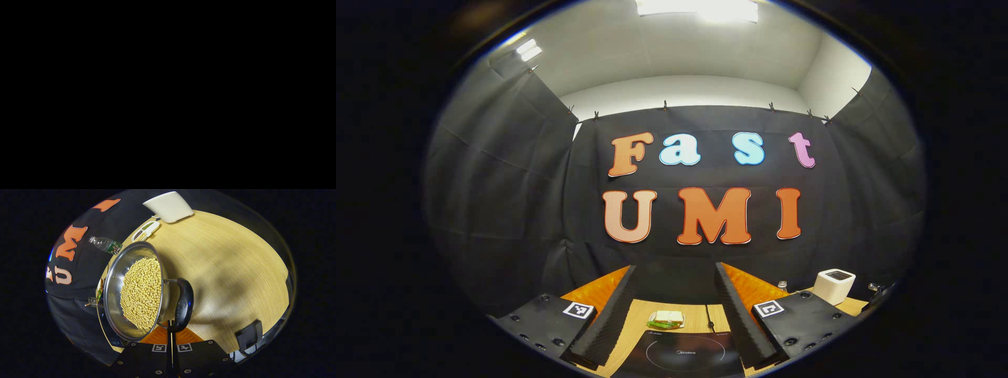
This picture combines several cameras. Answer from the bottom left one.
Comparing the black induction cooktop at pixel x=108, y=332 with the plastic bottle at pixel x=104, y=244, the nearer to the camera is the plastic bottle.
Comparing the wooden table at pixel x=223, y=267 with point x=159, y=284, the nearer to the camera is the wooden table at pixel x=223, y=267.
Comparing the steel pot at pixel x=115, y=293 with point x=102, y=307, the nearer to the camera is the steel pot at pixel x=115, y=293.
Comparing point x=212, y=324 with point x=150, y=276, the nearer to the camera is point x=212, y=324.
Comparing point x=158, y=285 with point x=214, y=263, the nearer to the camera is point x=214, y=263.
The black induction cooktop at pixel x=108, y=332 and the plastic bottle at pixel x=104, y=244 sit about 17.3 in from each other.
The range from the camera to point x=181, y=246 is 7.3 in.
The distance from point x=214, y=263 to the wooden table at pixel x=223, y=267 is 0.7 in.
